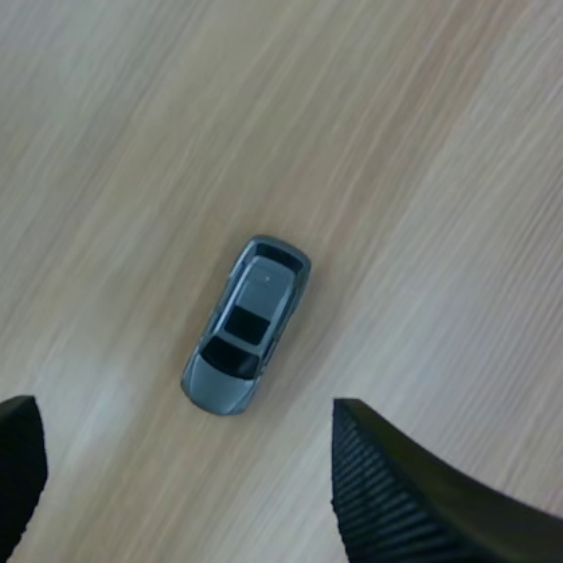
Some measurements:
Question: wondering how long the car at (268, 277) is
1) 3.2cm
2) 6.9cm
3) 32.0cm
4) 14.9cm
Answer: 2)

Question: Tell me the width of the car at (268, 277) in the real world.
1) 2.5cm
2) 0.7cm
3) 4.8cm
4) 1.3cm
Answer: 1)

